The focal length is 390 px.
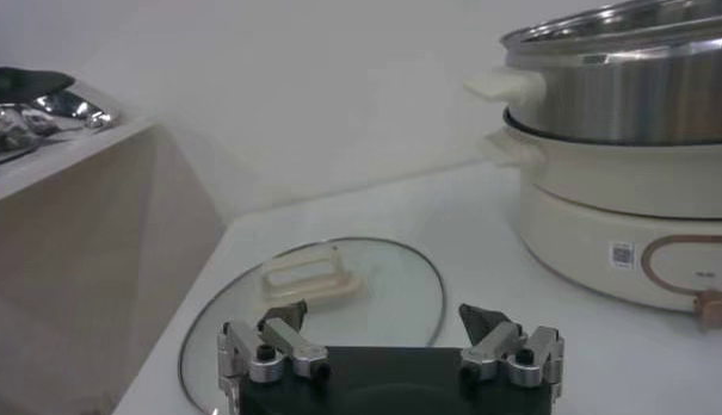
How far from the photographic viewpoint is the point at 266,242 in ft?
1.960

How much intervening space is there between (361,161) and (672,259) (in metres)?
0.490

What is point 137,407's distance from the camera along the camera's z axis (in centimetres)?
35.9

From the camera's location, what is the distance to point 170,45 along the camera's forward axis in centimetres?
62.7

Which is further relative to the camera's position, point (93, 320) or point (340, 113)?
point (93, 320)

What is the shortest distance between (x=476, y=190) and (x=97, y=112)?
0.590m

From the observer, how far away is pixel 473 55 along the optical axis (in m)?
0.625

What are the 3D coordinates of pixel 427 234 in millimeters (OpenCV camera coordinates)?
(88, 35, 513)

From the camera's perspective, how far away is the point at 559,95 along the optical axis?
291 mm

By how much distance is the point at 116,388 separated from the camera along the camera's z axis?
36.25 inches

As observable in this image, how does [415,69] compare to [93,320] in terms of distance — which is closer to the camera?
[415,69]

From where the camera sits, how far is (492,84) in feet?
1.075

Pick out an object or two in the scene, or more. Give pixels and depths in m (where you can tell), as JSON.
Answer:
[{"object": "steamer", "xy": [630, 148], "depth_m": 0.259}, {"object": "glass lid", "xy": [333, 305]}]

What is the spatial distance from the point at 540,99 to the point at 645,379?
0.715 feet

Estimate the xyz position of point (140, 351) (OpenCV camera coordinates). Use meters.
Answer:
(-0.490, 0.319, 0.871)

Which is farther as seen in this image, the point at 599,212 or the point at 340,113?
the point at 340,113

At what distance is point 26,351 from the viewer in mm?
875

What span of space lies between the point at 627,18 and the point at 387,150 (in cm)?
37.8
